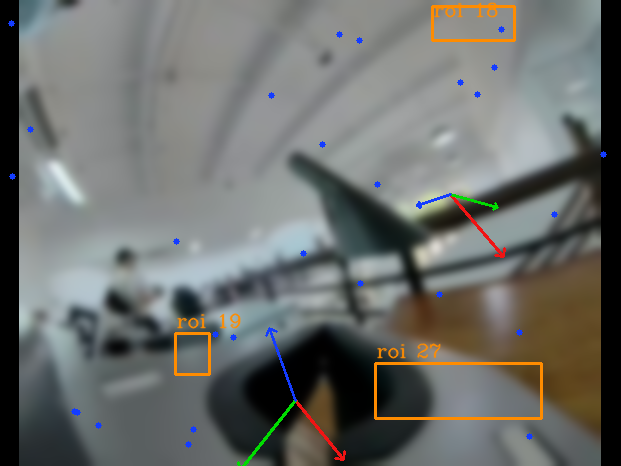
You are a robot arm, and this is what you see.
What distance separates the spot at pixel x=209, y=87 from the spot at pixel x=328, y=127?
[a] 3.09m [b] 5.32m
[a]
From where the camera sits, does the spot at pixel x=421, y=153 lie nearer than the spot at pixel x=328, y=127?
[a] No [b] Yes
[a]
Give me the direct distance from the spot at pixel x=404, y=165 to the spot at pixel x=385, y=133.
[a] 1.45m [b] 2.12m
[b]
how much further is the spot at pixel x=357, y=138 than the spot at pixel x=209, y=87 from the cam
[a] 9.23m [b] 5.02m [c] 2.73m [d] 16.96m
[c]
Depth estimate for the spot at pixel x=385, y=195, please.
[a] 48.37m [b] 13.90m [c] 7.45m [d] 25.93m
[c]
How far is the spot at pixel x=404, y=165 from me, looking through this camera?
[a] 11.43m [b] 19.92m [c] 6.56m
[c]
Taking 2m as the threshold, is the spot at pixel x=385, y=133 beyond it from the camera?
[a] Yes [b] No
[a]
